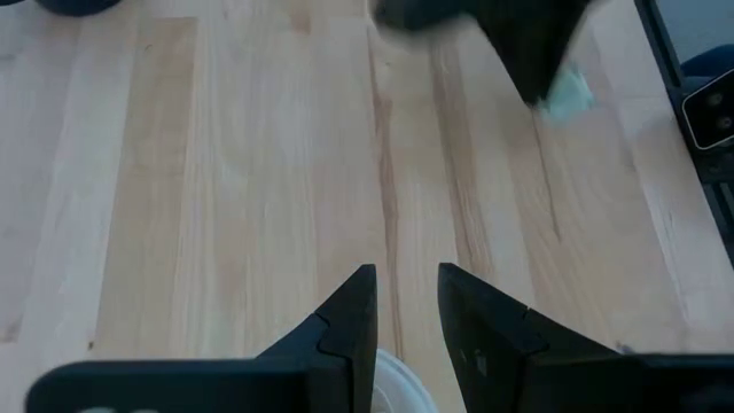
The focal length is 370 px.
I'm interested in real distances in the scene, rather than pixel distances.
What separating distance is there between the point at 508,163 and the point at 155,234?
0.835 ft

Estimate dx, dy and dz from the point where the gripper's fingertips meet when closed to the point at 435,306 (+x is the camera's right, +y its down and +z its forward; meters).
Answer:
(0.032, 0.043, 0.129)

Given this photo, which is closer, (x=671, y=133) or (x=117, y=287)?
(x=117, y=287)

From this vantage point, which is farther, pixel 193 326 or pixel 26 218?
pixel 26 218

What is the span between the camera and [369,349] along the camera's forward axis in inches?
3.12

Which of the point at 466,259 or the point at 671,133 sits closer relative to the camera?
the point at 466,259

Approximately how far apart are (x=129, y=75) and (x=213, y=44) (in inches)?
2.78

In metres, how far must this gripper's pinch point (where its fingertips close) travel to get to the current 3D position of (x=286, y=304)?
0.149

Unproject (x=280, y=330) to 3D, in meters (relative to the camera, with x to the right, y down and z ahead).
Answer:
(-0.056, 0.076, 0.233)

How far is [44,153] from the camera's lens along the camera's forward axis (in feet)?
0.886

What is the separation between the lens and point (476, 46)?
0.306 meters

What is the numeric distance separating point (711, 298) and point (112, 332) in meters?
0.388

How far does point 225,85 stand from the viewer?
291 mm

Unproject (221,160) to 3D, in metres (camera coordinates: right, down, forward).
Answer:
(-0.108, -0.037, 0.270)

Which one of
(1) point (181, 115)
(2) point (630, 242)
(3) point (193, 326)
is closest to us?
(3) point (193, 326)

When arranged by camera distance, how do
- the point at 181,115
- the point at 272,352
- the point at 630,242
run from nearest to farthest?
1. the point at 272,352
2. the point at 630,242
3. the point at 181,115

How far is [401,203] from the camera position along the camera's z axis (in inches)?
10.28

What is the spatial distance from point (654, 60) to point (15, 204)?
502 mm

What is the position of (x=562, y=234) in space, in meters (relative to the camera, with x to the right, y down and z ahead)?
(0.133, 0.016, 0.256)

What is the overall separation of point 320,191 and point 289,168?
2.9 cm

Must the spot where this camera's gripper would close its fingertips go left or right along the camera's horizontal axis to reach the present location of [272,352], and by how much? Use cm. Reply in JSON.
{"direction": "left", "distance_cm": 2.6}

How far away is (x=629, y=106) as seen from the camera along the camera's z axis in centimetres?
29.0

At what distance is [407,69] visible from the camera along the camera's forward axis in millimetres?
298

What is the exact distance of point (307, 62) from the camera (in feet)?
0.980

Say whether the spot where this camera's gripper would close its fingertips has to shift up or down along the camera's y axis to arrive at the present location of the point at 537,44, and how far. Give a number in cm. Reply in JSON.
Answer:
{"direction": "up", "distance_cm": 11.3}

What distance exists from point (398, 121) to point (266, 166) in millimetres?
104

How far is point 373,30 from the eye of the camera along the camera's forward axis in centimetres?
31.0
